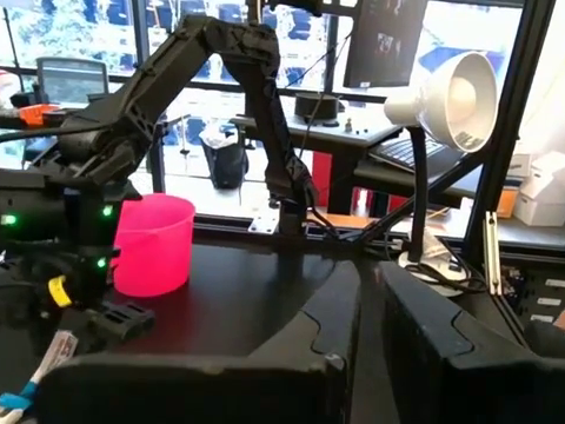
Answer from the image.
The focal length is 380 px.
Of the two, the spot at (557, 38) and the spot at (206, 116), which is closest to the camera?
The spot at (557, 38).

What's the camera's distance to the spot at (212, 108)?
Approximately 11.0 ft.

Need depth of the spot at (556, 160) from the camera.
Approximately 9.2 ft.

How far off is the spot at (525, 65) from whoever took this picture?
Approximately 1.8 ft.

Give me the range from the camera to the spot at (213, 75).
Approximately 10.7 ft.

